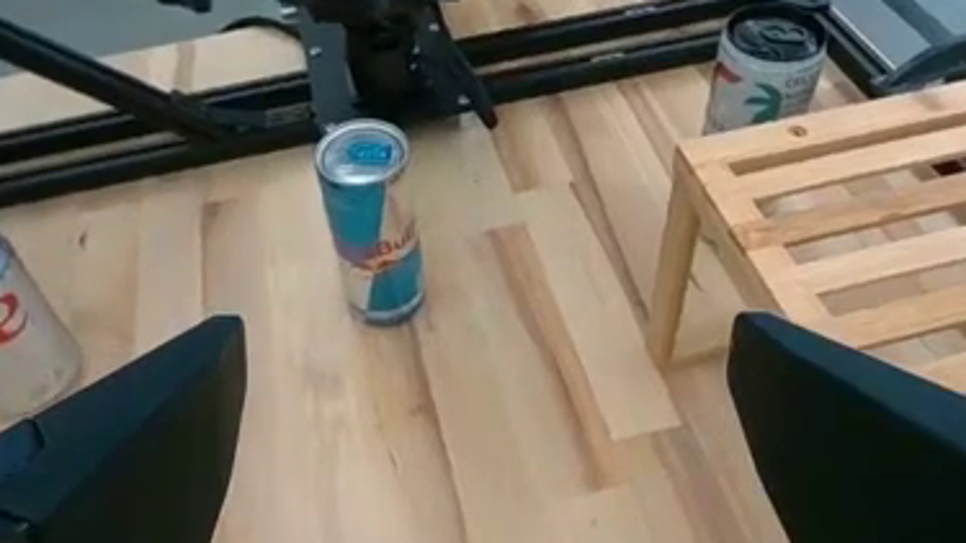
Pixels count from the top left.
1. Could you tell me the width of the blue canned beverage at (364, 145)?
47 mm
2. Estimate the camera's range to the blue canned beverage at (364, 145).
467 mm
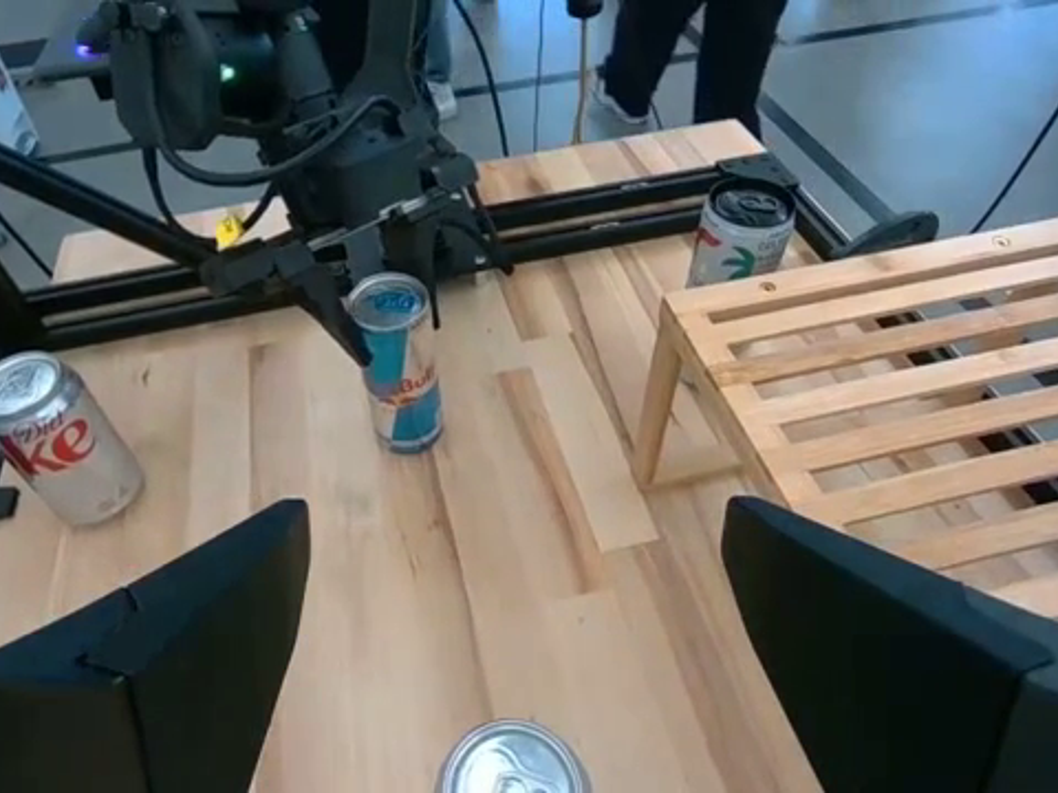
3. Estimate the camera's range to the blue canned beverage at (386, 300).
453 mm
